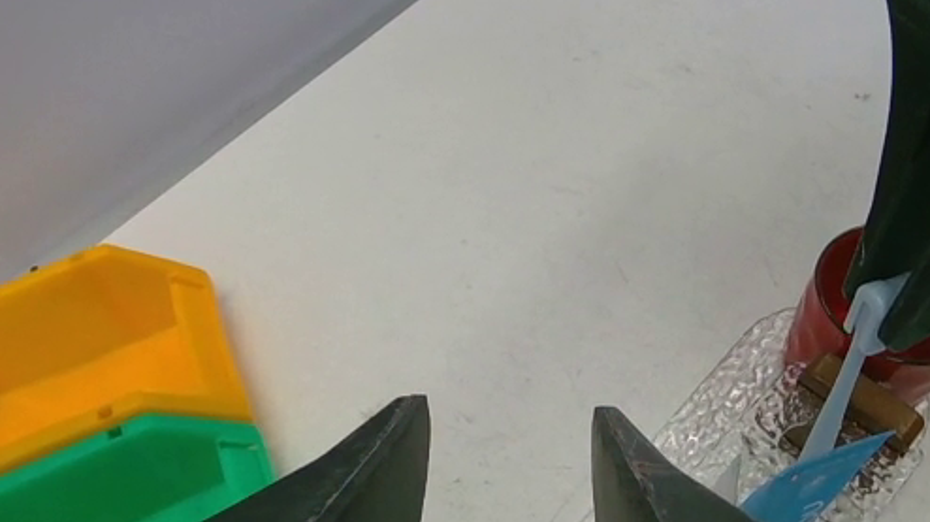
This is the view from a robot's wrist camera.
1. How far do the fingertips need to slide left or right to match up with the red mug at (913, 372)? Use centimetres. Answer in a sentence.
Measured sideways from the fingers, the position of the red mug at (913, 372) is 19.1 cm to the right.
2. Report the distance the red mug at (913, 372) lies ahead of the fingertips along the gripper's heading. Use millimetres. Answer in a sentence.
In the pointing direction, the distance still to close between the jaws and the red mug at (913, 372) is 136 mm.
